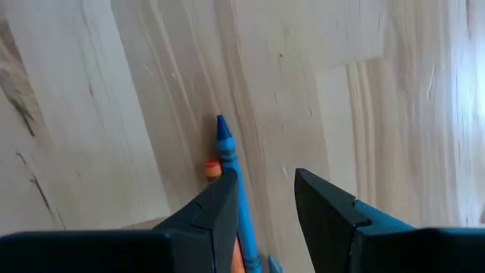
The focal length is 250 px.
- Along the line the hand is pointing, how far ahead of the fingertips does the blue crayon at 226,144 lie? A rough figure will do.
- 14 millimetres
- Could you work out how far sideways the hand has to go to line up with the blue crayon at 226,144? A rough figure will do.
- left 21 millimetres
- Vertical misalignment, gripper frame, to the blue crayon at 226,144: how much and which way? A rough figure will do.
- up 10 millimetres
